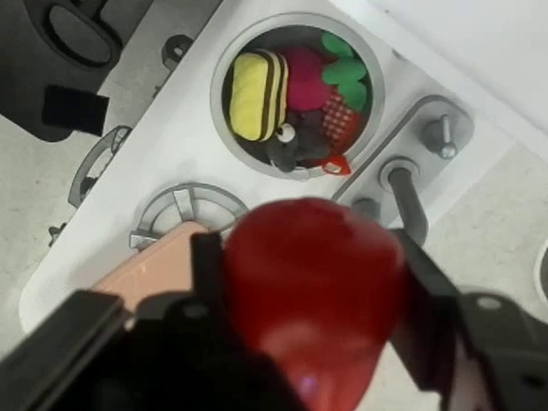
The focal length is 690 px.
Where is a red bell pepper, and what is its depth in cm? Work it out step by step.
Pixel: (316, 327)
Edge pixels: (221, 262), (387, 340)
Size in the image = sqrt((387 - 221)**2 + (340 - 262)**2) = 183 px
Physical size ~ 3.8 cm
Depth = focal length * physical size / size in the image = 690 * 3.8 / 183 = 14.3 cm
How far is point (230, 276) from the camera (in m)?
0.148
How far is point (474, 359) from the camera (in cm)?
10.7
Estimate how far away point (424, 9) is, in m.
0.255
